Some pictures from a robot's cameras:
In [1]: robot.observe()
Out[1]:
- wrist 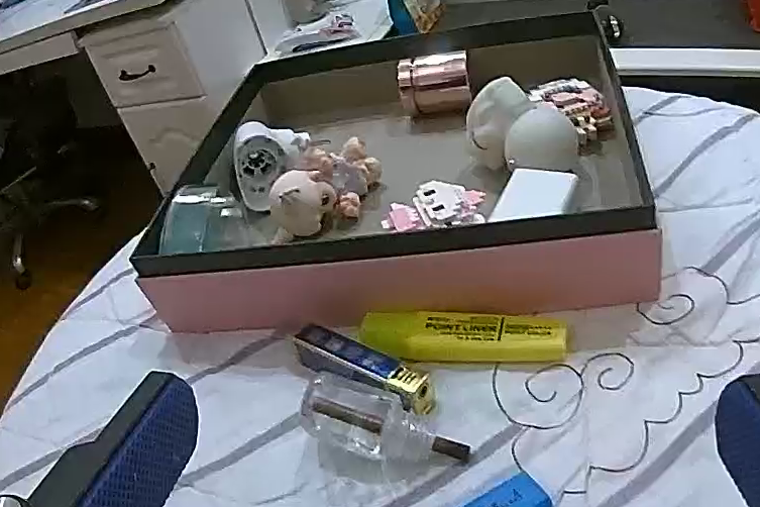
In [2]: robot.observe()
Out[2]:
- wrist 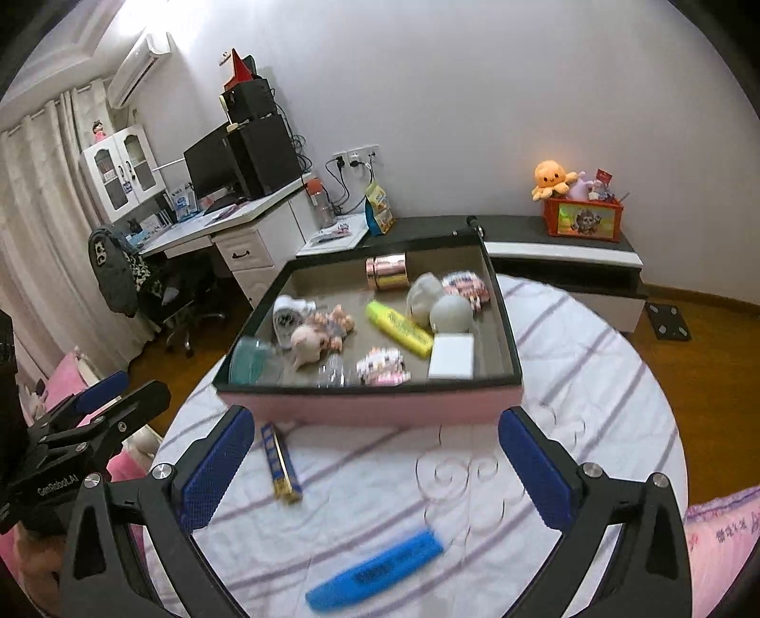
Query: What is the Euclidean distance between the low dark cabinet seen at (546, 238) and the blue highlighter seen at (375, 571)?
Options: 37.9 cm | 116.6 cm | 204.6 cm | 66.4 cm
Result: 116.6 cm
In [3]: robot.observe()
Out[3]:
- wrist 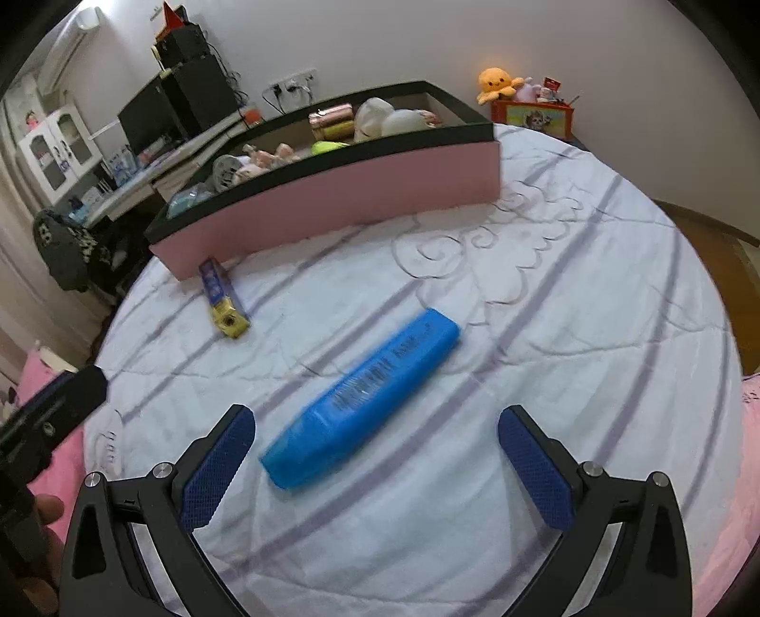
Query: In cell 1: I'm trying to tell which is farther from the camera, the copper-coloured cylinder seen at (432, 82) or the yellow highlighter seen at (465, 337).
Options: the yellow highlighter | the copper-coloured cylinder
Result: the copper-coloured cylinder
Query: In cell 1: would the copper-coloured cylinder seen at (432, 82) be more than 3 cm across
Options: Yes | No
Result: Yes
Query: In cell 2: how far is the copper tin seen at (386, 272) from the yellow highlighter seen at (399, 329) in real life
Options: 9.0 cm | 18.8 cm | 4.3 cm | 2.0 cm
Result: 9.0 cm
